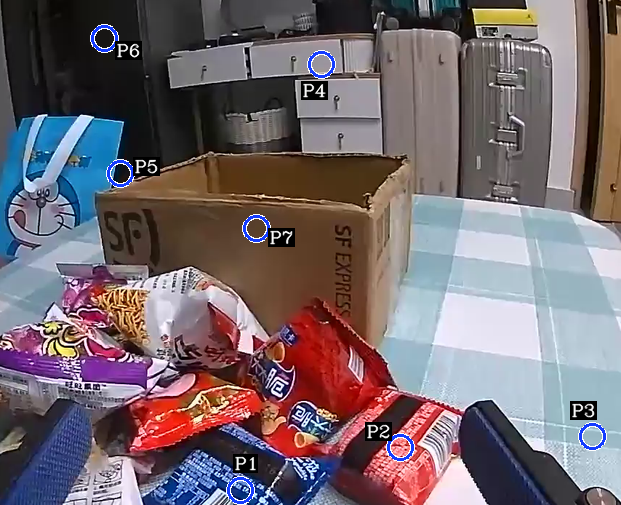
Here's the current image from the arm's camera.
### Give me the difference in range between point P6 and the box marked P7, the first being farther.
181.0 cm

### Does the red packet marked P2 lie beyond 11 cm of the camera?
yes

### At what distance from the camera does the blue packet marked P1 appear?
17.6 cm

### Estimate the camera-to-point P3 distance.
21.9 cm

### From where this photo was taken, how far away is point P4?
184.5 cm

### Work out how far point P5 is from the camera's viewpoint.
242.2 cm

